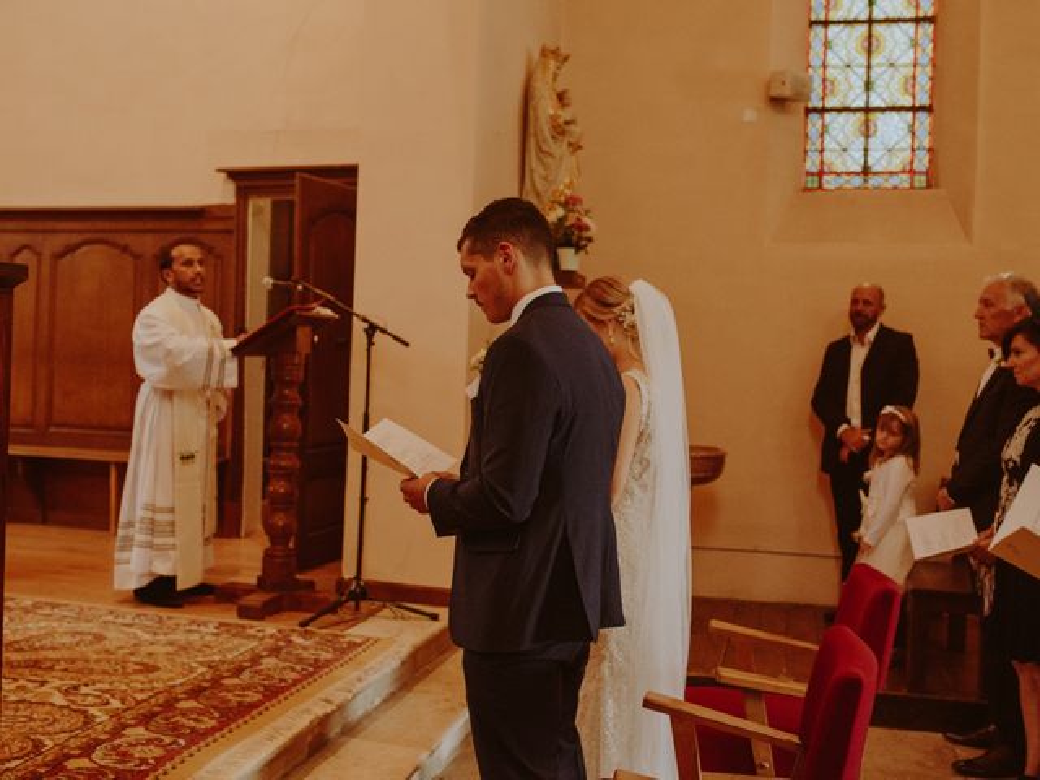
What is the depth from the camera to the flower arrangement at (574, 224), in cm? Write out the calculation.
Edge pixels: (562, 187), (580, 253)
Real size across the line of sight ≈ 35.9 cm
Size in pixels = sqrt((580 - 562)^2 + (253 - 187)^2) = 68 px
Focal length ≈ 1120 px
Depth = focal length * real size / size in pixels = 1120 * 35.9 / 68 = 591.3 cm
